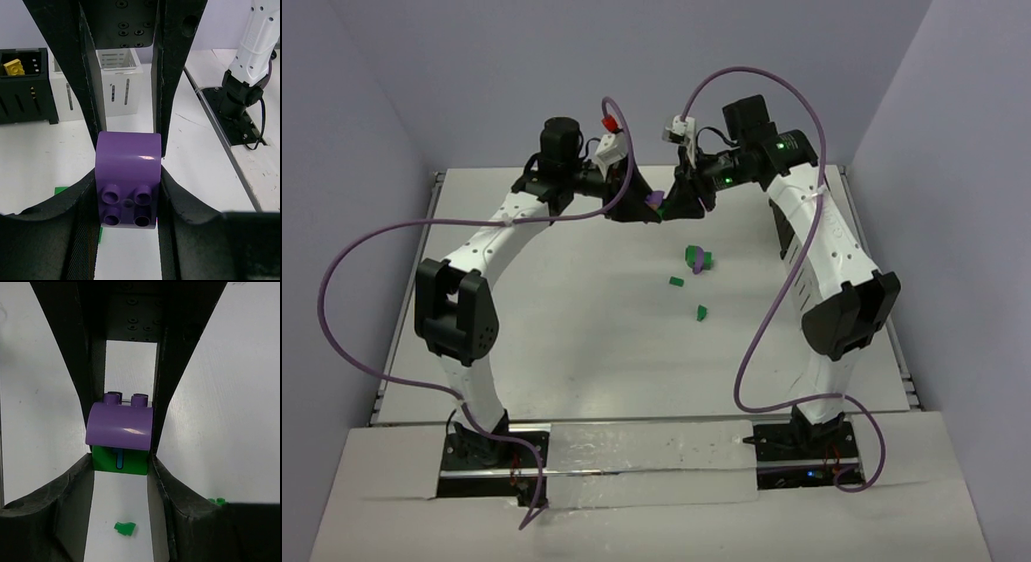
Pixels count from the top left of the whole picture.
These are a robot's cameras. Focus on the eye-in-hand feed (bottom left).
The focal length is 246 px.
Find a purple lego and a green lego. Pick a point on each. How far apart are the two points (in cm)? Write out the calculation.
Purple lego: at (118, 427), depth ≈ 12.1 cm
Green lego: at (120, 461), depth ≈ 13.7 cm
Offset across the image ≈ 1.9 cm
Depth offset = 13.7 - 12.1 = 1.6 cm
Straight-line distance = √(offset across the image² + depth offset²) = √(1.9² + 1.6²) = 2.5 cm
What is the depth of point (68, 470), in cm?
11.5
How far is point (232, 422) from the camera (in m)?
0.43
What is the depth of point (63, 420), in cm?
48.3
